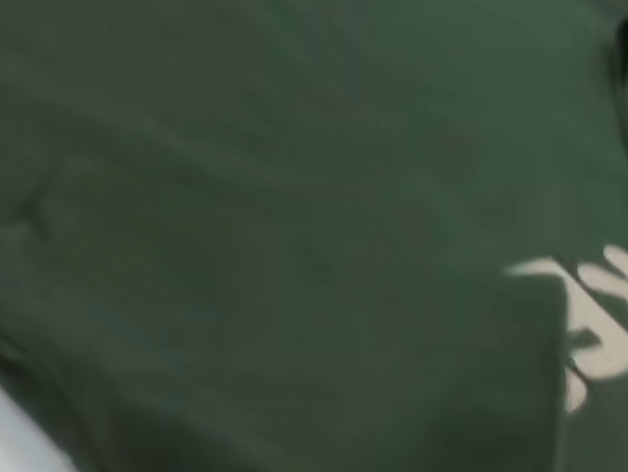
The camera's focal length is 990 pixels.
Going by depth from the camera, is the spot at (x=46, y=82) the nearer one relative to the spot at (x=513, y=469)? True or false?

false

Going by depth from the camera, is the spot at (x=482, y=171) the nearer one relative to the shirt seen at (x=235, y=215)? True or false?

false

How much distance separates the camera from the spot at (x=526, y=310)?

36.5 cm

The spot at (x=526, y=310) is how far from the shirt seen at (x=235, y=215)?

11.1 cm

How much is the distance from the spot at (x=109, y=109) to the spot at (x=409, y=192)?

12.1 cm

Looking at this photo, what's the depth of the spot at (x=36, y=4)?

41.2 cm

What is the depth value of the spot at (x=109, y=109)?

37.6 cm

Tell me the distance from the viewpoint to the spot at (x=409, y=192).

39.7 cm

